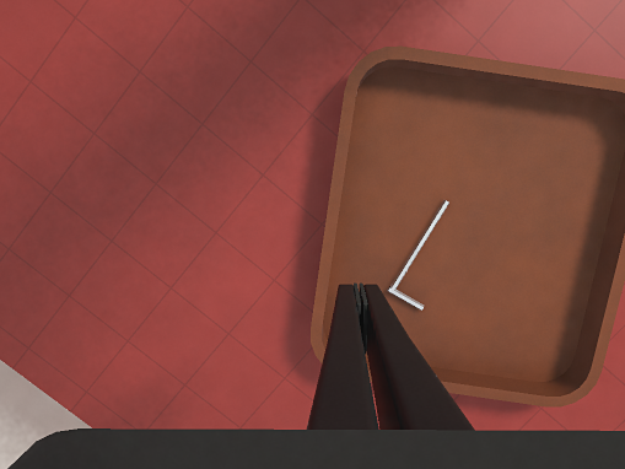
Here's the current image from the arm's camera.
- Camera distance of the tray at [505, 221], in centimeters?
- 26.4cm, roughly.
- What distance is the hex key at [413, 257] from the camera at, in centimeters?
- Estimated at 26.9cm.
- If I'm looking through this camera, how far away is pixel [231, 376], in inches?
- I'd estimate 11.8in.
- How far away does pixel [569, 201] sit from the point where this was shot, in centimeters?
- Roughly 25.9cm.
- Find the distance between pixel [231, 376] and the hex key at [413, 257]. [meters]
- Best guess: 0.154m.
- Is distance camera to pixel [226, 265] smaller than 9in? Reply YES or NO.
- NO.
